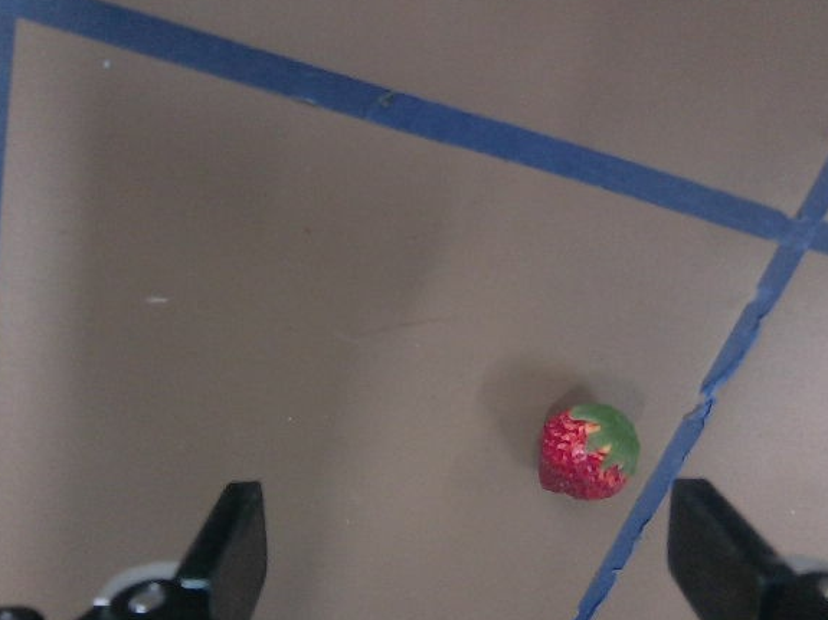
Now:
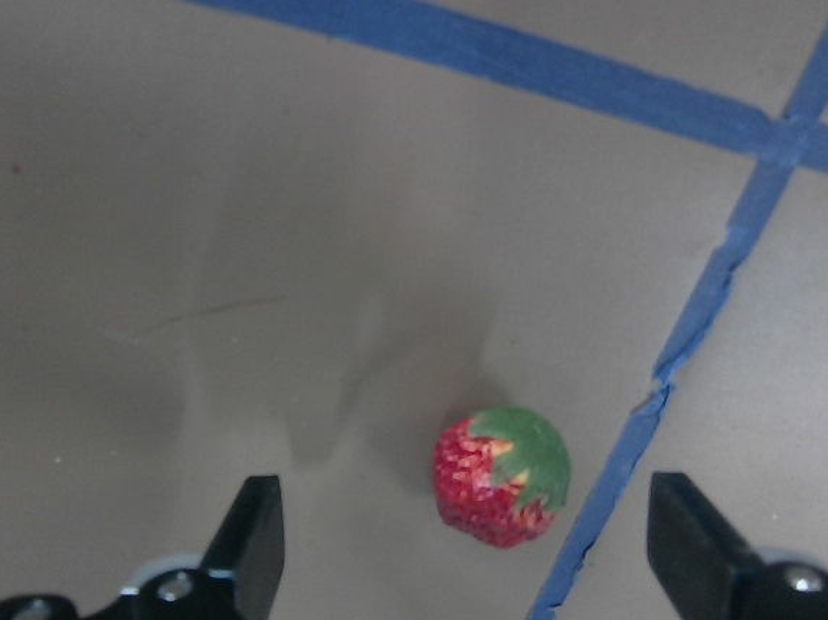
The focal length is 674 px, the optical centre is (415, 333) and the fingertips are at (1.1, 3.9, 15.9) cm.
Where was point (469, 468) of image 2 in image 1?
[569, 441]
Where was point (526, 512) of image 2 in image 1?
[608, 474]
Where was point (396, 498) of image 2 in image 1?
[508, 467]
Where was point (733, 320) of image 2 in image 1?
[761, 354]
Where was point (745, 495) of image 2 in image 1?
[769, 492]
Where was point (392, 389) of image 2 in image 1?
[515, 386]
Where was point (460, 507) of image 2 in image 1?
[561, 467]
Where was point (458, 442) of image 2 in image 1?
[561, 424]
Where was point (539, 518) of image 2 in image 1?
[616, 479]
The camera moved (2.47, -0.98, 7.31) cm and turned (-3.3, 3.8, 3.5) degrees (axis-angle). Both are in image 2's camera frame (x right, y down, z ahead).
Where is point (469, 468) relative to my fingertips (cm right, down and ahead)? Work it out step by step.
Match in image 1: (569, 441)
Lens distortion: small
Without the rotation = (569, 441) rotated by (3.3, -3.8, -3.5) degrees = (527, 392)
Disparity in y = 392 - 468 = -76 px
Pixels from centre = 392 - 333 = 59 px
Depth = (focal length · move down - pixels from centre · move ahead) / disparity = (674 · (-0.98) - 59 · 7.31) / (-76) = (-660.52 - 431.29) / (-76) = -1091.81 / (-76) = 14.4 cm
Right of the camera = (x - centre x) · depth / focal length = (469 - 415) · 14.4 / 674 = 1.2 cm
Down from the camera = (y - centre y) · depth / focal length = (468 - 333) · 14.4 / 674 = 2.9 cm
Offset = (right, down, depth) - fingertips = (1.2, 2.9, 14.4) - (1.1, 3.9, 15.9) = (0.1, -1.0, -1.5) cm
Between the fingers? maybe
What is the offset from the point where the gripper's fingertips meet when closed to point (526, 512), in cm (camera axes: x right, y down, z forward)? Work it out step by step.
Match in image 1: (608, 474)
Lens distortion: small
Without the rotation = (608, 474) rotated by (3.3, -3.8, -3.5) degrees = (566, 422)
Disparity in y = 422 - 512 = -90 px
Pixels from centre = 422 - 333 = 89 px
Depth = (focal length · move down - pixels from centre · move ahead) / disparity = (674 · (-0.98) - 89 · 7.31) / (-90) = (-660.52 - 650.59) / (-90) = -1311.11 / (-90) = 14.6 cm
Right of the camera = (x - centre x) · depth / focal length = (526 - 415) · 14.6 / 674 = 2.4 cm
Down from the camera = (y - centre y) · depth / focal length = (512 - 333) · 14.6 / 674 = 3.9 cm
Offset = (right, down, depth) - fingertips = (2.4, 3.9, 14.6) - (1.1, 3.9, 15.9) = (1.3, 0.0, -1.3) cm
Between the fingers? yes
